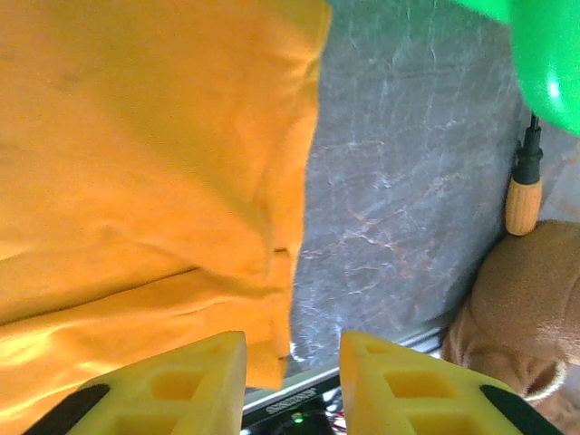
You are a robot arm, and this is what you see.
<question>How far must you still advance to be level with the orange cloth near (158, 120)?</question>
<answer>0.065 metres.</answer>
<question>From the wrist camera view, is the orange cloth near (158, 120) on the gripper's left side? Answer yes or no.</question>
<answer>Yes.</answer>
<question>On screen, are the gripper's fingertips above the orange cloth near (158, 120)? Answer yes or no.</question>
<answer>No.</answer>
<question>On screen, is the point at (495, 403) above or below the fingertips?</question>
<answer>Below.</answer>
